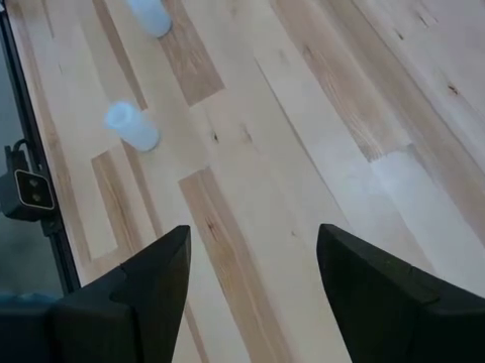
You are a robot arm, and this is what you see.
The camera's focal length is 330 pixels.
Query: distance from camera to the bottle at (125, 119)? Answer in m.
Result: 0.313 meters
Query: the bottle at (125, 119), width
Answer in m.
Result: 0.032 meters
